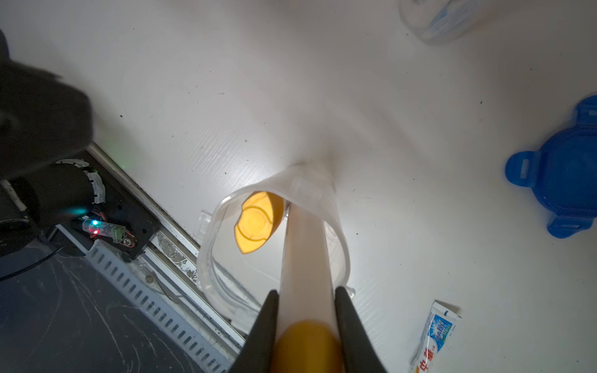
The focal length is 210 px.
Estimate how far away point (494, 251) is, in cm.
23.4
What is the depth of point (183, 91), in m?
0.232
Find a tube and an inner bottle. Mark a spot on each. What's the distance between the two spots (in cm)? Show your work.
Tube: at (434, 336), depth ≈ 25.6 cm
Inner bottle: at (255, 222), depth ≈ 12.9 cm
Offset across the image ≈ 24.4 cm
Depth offset = 25.6 - 12.9 = 12.7 cm
Straight-line distance = √(offset across the image² + depth offset²) = √(24.4² + 12.7²) = 27.5 cm
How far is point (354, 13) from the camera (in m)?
0.207
